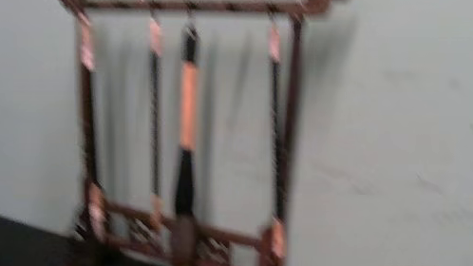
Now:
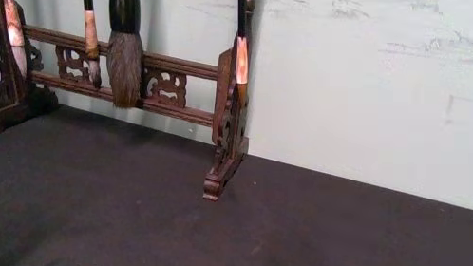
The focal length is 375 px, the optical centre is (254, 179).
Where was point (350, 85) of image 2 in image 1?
[374, 247]
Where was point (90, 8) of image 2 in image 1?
[157, 193]
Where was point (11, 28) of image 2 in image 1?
[93, 205]
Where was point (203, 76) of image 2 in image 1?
[246, 243]
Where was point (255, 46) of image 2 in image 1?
[289, 214]
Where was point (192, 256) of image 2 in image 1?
out of view
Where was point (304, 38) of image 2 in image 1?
[330, 209]
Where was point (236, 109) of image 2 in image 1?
out of view
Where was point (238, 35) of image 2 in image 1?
[274, 217]
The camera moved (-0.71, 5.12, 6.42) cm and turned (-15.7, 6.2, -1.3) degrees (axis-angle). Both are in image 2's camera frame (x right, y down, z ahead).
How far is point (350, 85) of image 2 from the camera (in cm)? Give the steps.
In image 1: (374, 247)
Lens distortion: small
Without the rotation = (374, 247) rotated by (15.7, -6.2, 1.3) degrees = (329, 145)
Parallax in y = 145 - 85 = 60 px
Pixels from centre = 145 - 179 = -34 px
Depth = (focal length · move down - pixels from centre · move ahead) / parallax = (375 · 5.12 - (-34) · 6.42) / 60 = (1920 - (-218.28)) / 60 = 2138.28 / 60 = 35.6 cm
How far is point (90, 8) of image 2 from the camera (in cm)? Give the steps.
In image 1: (157, 193)
Lens distortion: small
Without the rotation = (157, 193) rotated by (15.7, -6.2, 1.3) degrees = (109, 84)
Parallax in y = 84 - 8 = 76 px
Pixels from centre = 84 - 179 = -95 px
Depth = (focal length · move down - pixels from centre · move ahead) / parallax = (375 · 5.12 - (-95) · 6.42) / 76 = (1920 - (-609.9)) / 76 = 2529.9 / 76 = 33.3 cm
